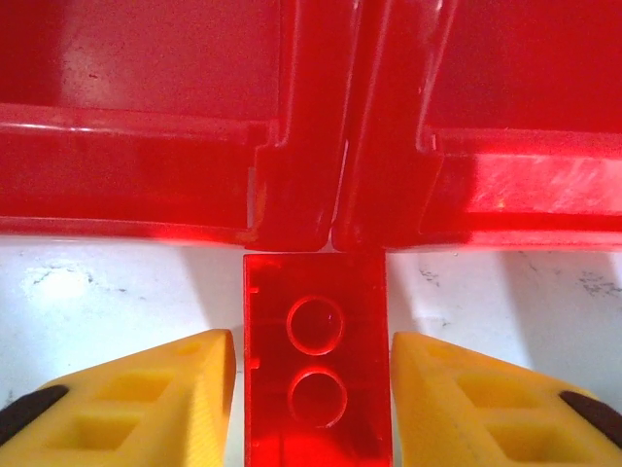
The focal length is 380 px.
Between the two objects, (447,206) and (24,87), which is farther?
(24,87)

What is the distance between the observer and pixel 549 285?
11.3cm

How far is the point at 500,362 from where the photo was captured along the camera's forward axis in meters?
0.07

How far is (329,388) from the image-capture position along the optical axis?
8.3cm

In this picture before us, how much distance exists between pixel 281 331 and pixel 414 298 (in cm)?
4.5

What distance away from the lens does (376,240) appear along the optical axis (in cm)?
7.5

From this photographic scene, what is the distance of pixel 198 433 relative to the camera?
0.07 meters

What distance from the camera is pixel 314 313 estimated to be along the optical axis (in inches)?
3.33

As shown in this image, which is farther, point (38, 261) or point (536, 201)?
point (38, 261)

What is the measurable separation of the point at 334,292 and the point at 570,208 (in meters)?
0.05

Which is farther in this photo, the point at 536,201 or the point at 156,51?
the point at 156,51

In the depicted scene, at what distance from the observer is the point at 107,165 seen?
6.6cm

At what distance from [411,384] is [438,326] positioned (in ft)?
0.13

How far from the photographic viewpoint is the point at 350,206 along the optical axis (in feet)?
0.23

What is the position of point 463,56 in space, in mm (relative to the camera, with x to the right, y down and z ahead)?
(47, -54, 116)

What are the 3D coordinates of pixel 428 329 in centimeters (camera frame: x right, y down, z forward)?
(3.4, 2.8, 10.9)

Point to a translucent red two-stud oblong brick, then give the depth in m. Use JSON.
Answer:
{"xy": [316, 374], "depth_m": 0.083}

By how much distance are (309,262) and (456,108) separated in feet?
0.22
